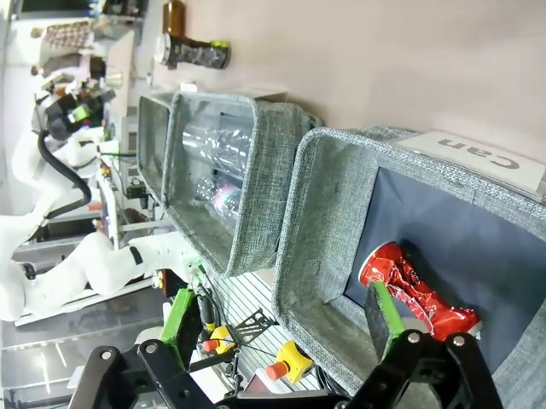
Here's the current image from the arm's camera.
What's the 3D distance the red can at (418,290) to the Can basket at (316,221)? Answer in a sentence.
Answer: The vector from the red can at (418,290) to the Can basket at (316,221) has a length of 5.2 in.
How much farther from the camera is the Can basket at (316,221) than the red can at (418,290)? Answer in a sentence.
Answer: From the viewpoint, the Can basket at (316,221) is farther than the red can at (418,290) by approximately 3.5 in.
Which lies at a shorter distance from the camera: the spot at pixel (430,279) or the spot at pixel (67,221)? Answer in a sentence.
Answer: Of the spot at pixel (430,279) and the spot at pixel (67,221), the shallower in depth is the spot at pixel (430,279).
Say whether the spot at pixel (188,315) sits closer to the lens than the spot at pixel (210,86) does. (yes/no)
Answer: yes
